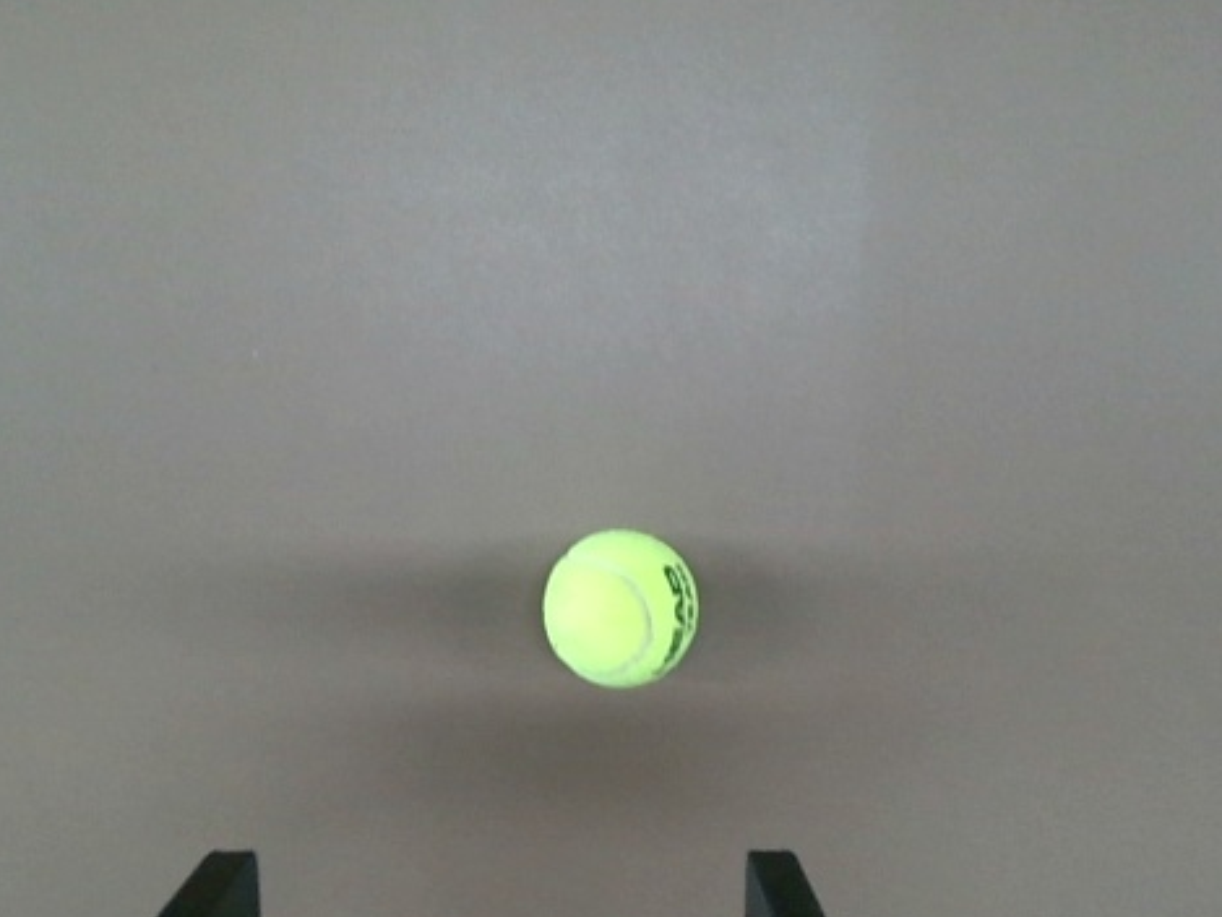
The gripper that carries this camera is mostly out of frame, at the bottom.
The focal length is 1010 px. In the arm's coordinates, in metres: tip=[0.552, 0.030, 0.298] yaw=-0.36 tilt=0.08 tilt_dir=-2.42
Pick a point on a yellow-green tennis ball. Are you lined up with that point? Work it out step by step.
Yellow-green tennis ball: at (618, 595)
Where the gripper would land: (564, 550)
Offset right in the image ≈ 0.022 m
Offset up in the image ≈ -0.013 m
Image right, in the arm's axes = (cos(yaw), sin(yaw)) = (cos(-0.36), sin(-0.36)) = (0.936, -0.352)
Image up, in the arm's axes = (-sin(yaw), cos(yaw)) = (0.352, 0.936)
Move = offset right × image right + offset up × image up = 0.022 × (0.936, -0.352) + (-0.013) × (0.352, 0.936) = (0.016, -0.020) m
New position = tip + move = (0.552, 0.030) + (0.016, -0.020) = (0.568, 0.010) m
Distance to move = √(0.016² + (-0.020)²) = 0.026 m
Lined up (within 0.02 m)? 0.026 ≥ 0.02, so no
